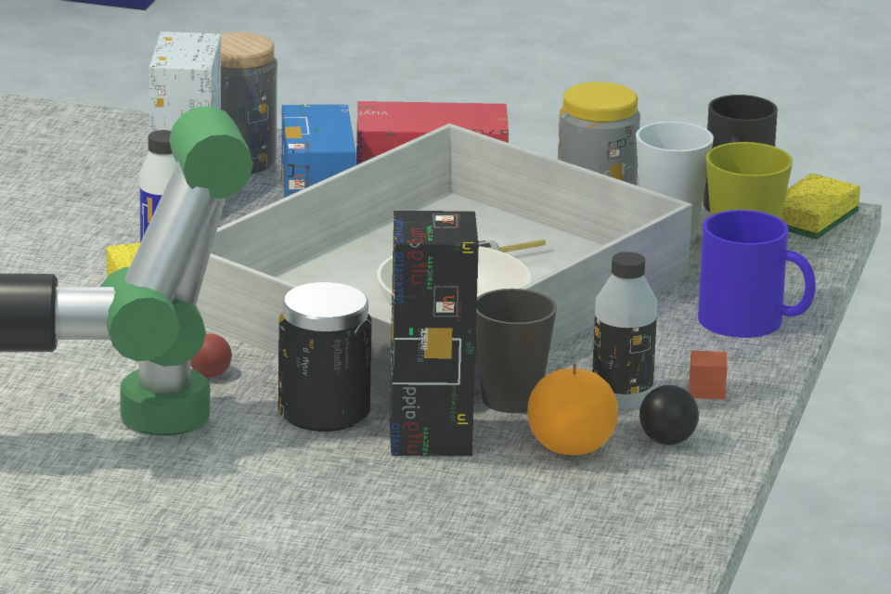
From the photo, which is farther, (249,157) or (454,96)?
(454,96)

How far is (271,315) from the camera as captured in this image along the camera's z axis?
3666 millimetres

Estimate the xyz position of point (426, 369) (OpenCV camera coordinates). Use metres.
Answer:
(-0.017, 0.063, 3.466)

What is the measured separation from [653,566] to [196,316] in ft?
1.544

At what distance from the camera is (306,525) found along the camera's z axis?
3.380 meters

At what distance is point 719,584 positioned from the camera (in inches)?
130.19

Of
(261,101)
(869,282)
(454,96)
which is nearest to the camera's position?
(261,101)

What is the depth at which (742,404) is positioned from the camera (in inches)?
142.16

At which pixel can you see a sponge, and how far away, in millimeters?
[819,205], 3953 millimeters

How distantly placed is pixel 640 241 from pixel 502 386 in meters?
0.281

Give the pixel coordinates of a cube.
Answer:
(708, 374)

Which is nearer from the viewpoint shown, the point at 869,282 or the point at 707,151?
the point at 707,151

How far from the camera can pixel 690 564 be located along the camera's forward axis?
10.941 ft

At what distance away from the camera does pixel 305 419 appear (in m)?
3.532

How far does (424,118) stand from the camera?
4.039 m

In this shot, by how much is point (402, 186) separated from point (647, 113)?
2117mm

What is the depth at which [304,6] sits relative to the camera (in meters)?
6.416

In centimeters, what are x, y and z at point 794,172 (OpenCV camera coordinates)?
(51.3, -18.3, 584.8)

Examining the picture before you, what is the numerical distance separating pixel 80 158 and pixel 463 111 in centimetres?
39.7
